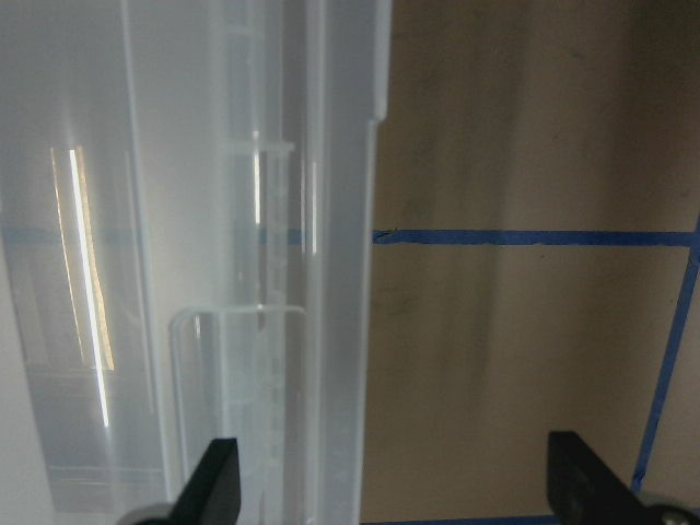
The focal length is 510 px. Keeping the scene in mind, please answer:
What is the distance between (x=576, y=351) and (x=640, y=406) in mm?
77

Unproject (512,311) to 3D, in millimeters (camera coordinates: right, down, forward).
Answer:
(109, 37, 354)

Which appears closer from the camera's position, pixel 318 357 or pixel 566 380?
pixel 318 357

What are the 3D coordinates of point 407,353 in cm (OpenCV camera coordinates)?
(3.6, 6.7, 35.8)

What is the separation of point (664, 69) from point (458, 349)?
222mm

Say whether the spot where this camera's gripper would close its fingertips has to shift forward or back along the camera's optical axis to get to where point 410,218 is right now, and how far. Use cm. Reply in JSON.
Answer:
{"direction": "forward", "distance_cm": 16.8}

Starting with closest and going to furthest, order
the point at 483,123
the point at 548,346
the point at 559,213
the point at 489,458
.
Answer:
the point at 483,123 → the point at 559,213 → the point at 548,346 → the point at 489,458

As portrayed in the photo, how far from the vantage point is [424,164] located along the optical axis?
31.8 centimetres

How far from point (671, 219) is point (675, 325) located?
3.25 inches

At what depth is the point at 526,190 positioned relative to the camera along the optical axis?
32.8 centimetres

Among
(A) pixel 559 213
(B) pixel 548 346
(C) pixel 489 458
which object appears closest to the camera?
(A) pixel 559 213

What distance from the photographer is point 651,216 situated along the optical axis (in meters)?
0.34

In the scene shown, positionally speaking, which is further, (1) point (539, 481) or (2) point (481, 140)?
(1) point (539, 481)

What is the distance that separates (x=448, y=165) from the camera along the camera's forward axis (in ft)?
1.05

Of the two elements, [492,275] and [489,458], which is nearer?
[492,275]

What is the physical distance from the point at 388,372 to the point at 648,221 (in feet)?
0.67

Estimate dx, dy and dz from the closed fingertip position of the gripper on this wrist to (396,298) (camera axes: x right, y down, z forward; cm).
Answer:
(1.6, -3.3, 18.4)

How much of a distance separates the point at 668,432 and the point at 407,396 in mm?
216

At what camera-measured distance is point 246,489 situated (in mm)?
363

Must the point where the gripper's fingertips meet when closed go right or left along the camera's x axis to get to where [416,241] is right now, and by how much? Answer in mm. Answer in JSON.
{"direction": "right", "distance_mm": 28}

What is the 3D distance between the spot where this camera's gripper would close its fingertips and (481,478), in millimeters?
277

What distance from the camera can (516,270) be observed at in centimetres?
34.5

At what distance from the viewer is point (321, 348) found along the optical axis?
35.0cm

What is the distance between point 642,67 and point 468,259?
159 millimetres

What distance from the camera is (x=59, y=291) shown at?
0.32 metres

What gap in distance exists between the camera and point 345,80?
298mm

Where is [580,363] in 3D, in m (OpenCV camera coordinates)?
(0.165, 0.077, 0.372)
